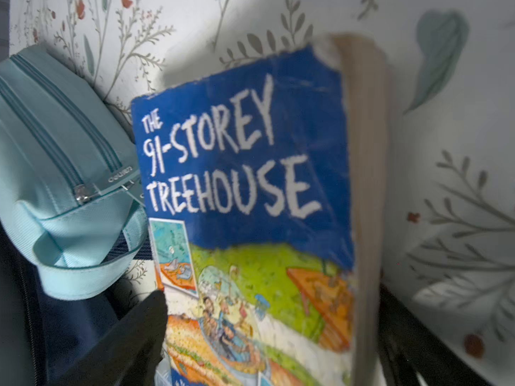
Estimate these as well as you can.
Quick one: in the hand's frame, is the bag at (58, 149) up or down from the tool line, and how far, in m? 0.031 metres up
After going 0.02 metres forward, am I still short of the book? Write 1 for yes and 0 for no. 0
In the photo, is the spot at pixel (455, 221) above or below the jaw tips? above
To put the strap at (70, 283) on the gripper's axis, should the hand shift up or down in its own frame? down
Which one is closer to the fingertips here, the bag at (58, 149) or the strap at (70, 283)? the strap
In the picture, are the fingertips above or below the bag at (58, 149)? below
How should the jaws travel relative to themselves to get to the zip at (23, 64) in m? 0.218 metres left / 0.070 metres up / 0.168 metres forward
